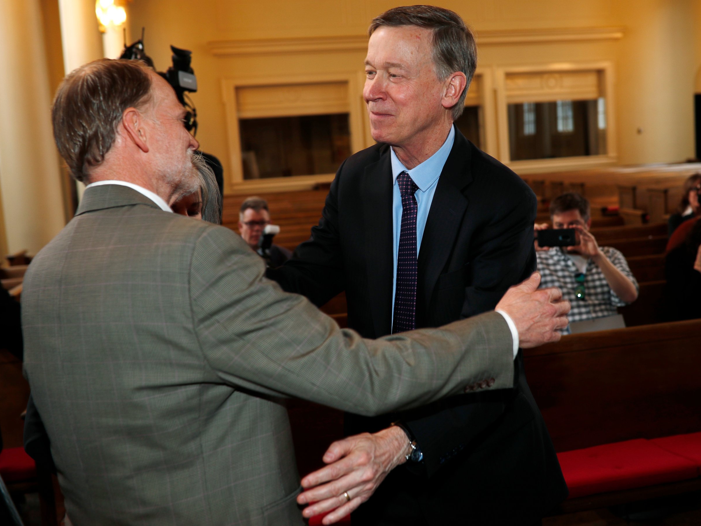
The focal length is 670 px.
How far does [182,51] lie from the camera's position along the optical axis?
140 inches

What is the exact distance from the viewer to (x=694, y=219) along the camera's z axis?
431 cm

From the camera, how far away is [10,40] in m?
6.73

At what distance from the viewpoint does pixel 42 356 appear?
3.64 ft

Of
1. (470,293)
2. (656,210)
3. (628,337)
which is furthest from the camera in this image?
(656,210)

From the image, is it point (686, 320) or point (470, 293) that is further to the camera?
point (686, 320)

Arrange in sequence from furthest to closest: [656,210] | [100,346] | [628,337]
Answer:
[656,210] > [628,337] > [100,346]

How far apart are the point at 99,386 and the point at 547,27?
57.6 feet

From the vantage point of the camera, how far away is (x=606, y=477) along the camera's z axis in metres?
2.39

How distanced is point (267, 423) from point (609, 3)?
18419 millimetres

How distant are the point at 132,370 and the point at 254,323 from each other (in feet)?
0.68

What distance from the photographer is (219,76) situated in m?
15.8

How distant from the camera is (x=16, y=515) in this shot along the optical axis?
199cm

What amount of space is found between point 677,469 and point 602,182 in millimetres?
8470

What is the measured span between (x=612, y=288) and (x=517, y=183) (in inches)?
79.9

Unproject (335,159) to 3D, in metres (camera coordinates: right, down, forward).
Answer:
(-0.39, -2.62, 16.93)

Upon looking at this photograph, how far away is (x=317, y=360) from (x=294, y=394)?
2.6 inches

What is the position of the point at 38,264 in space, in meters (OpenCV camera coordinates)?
(-0.52, 0.00, 1.12)

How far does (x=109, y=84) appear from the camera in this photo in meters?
1.13

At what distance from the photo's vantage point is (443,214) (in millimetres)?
1482

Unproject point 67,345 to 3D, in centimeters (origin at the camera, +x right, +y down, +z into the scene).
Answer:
(-45, 13, 107)

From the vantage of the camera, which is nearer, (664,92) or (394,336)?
(394,336)

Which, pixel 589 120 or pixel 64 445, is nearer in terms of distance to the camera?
pixel 64 445
